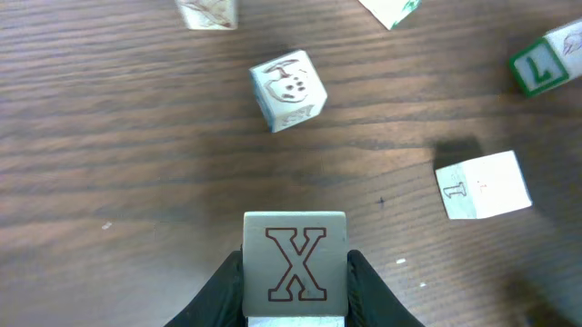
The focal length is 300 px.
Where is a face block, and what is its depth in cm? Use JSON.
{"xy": [206, 14], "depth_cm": 18.0}
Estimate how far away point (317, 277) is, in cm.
8.1
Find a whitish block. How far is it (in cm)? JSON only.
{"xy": [294, 241], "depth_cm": 8.3}
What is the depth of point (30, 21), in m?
0.182
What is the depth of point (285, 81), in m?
0.154
